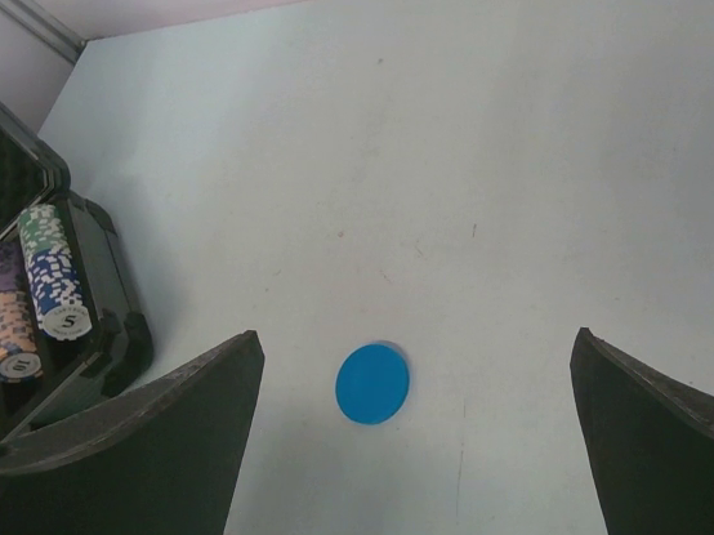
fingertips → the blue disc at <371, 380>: 0.21 meters
